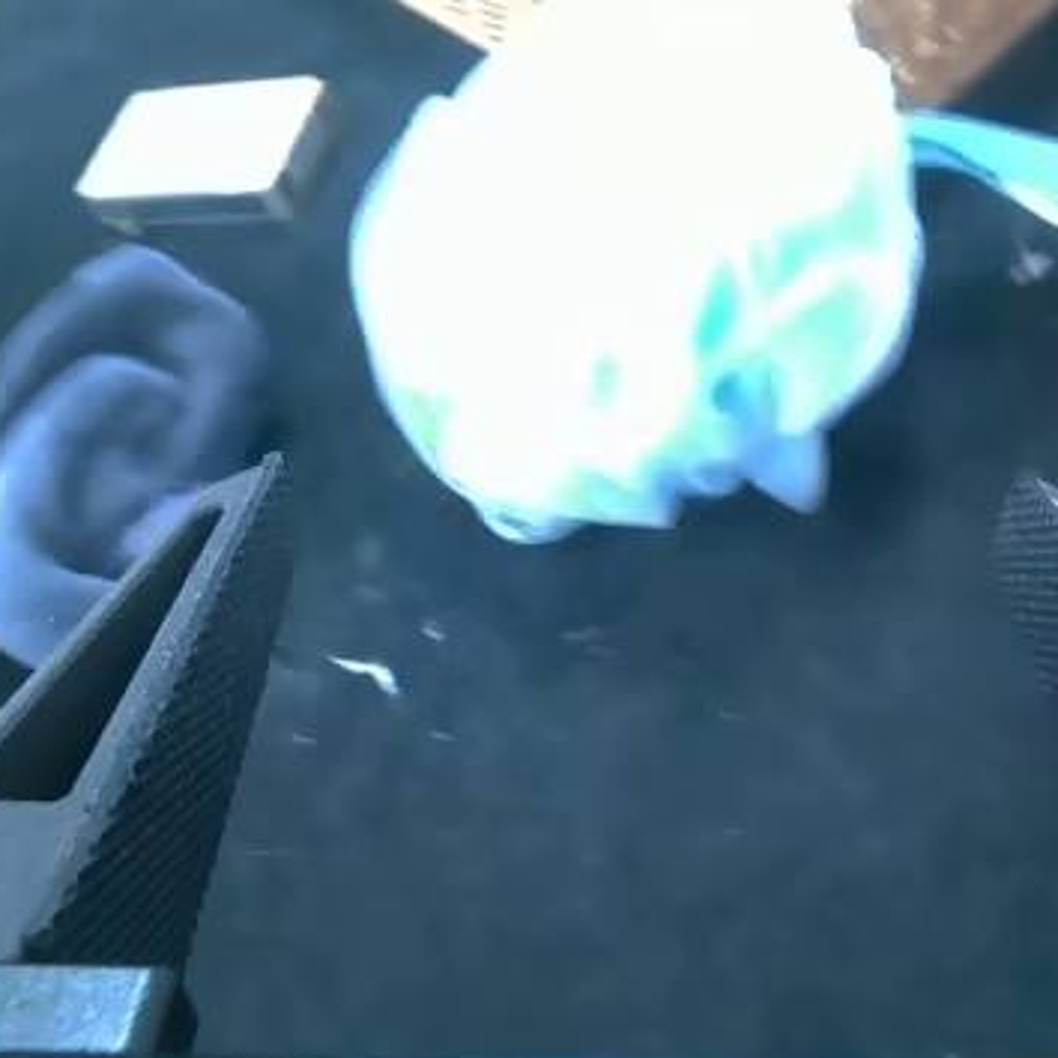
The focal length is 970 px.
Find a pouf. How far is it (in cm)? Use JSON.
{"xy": [641, 255], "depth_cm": 20.7}
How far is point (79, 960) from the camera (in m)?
0.073
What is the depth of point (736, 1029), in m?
0.205
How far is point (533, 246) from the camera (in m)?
0.220
